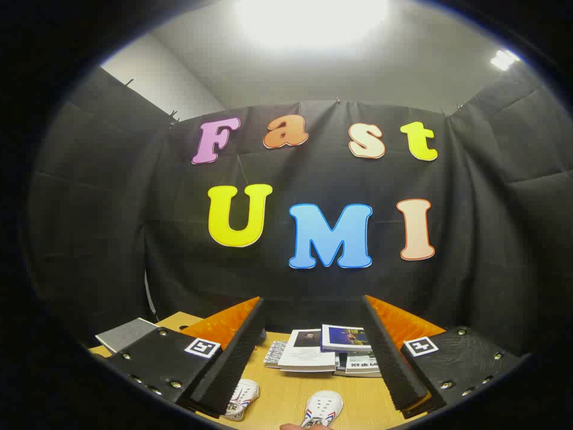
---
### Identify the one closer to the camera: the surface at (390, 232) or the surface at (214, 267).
The surface at (390, 232).

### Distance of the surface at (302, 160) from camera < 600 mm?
No.

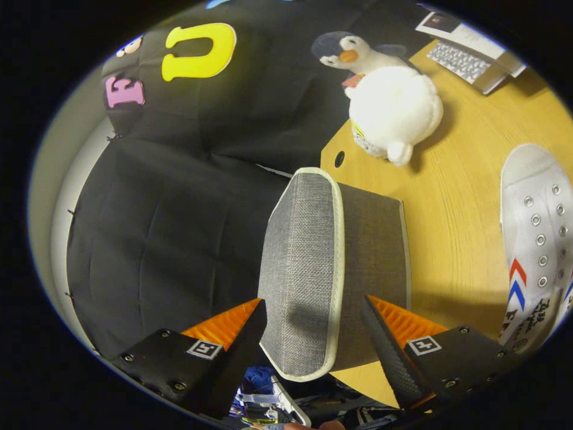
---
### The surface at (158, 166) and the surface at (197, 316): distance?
964 mm.

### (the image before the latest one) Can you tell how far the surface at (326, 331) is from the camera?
531 mm.

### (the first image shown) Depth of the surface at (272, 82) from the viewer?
1756 mm.

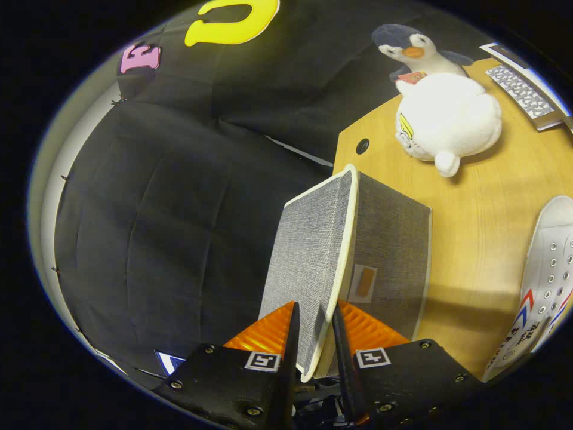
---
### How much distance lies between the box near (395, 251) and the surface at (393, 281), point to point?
40 mm.

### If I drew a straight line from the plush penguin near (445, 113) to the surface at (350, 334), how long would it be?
284 mm.

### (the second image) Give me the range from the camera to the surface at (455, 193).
179 mm.

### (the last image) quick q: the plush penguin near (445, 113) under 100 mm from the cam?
No.

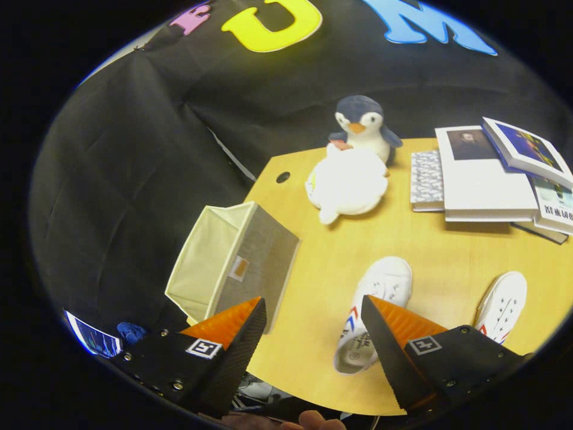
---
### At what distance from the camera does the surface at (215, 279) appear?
476 mm.

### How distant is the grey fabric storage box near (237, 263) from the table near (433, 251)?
336 mm.

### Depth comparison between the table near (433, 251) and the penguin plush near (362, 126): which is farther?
The penguin plush.

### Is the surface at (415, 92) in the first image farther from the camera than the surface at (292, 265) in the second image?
Yes.

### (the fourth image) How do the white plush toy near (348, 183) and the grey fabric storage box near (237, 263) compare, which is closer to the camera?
The grey fabric storage box.

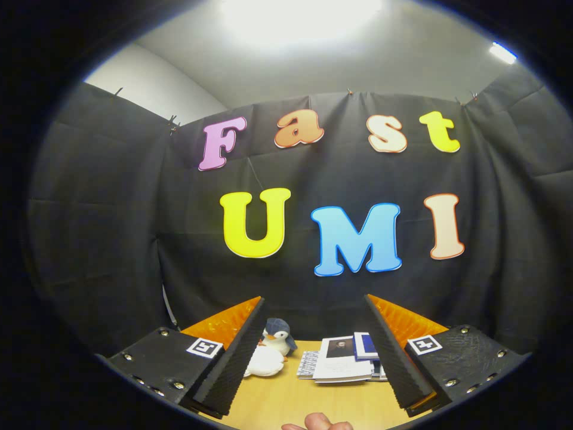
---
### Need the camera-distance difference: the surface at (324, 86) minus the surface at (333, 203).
924 mm.

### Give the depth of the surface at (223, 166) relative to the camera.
950 mm.

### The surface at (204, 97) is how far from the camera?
1709 mm.

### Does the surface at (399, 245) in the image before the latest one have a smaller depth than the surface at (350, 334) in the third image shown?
No.

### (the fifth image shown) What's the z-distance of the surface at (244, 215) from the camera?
867 mm.

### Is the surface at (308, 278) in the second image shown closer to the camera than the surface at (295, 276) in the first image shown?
Yes.

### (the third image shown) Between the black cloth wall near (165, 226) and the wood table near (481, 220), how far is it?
1073 mm.

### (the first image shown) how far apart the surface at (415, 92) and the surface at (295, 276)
2377 mm.

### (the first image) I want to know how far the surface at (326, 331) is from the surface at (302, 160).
823 mm.

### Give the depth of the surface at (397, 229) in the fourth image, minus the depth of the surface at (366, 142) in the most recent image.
-409 mm.

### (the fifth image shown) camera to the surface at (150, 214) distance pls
1037 mm.

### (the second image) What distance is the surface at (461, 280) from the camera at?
141 mm.

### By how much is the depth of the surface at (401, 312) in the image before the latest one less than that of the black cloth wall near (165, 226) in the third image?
723 mm.

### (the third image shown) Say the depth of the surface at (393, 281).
183 mm.

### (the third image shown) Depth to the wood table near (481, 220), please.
163 mm.

